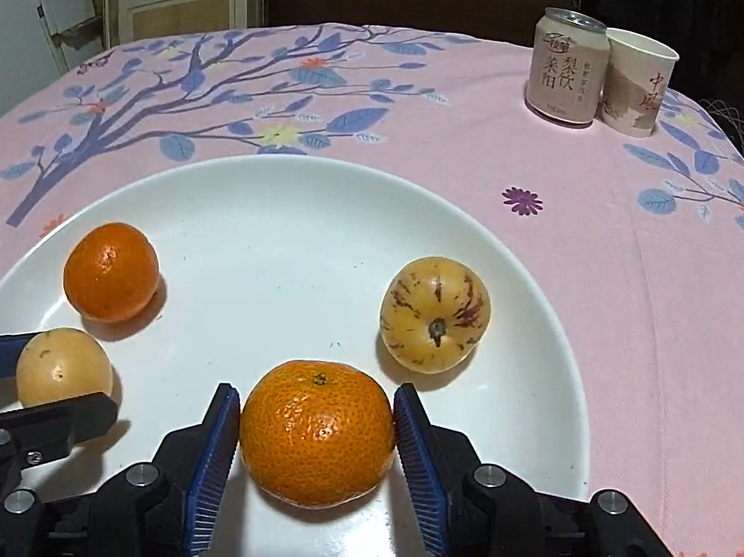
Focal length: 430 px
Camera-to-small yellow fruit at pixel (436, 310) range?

About 139mm.

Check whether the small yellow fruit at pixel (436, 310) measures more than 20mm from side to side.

Yep.

